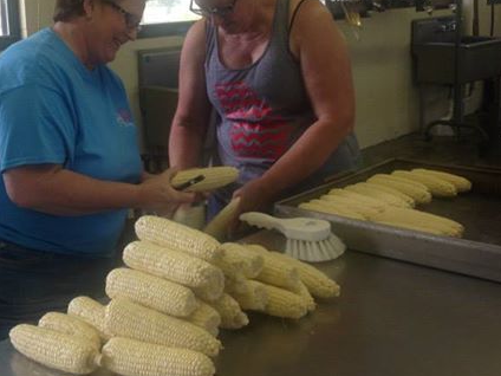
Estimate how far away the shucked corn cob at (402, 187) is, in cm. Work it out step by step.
Edges: (373, 175), (431, 201)
Real span: about 15.6 cm
Span in pixels = sqrt((431 - 373)^2 + (201 - 175)^2) = 64 px
Focal length: about 730 px
Distance = focal length * real span / span in pixels = 730 * 15.6 / 64 = 177.9 cm
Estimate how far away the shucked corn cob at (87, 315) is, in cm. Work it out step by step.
Edges: (67, 307), (107, 338)
Real span: about 8.5 cm
Span in pixels = sqrt((107 - 67)^2 + (338 - 307)^2) = 51 px
Distance = focal length * real span / span in pixels = 730 * 8.5 / 51 = 121.7 cm
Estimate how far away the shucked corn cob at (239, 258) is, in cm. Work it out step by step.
Edges: (220, 261), (262, 261)
Real span: about 7.0 cm
Span in pixels = 262 - 220 = 42 px
Distance = focal length * real span / span in pixels = 730 * 7.0 / 42 = 121.7 cm
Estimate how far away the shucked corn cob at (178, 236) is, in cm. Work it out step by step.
Edges: (134, 223), (221, 252)
Real span: about 15.3 cm
Span in pixels = sqrt((221 - 134)^2 + (252 - 223)^2) = 92 px
Distance = focal length * real span / span in pixels = 730 * 15.3 / 92 = 121.4 cm
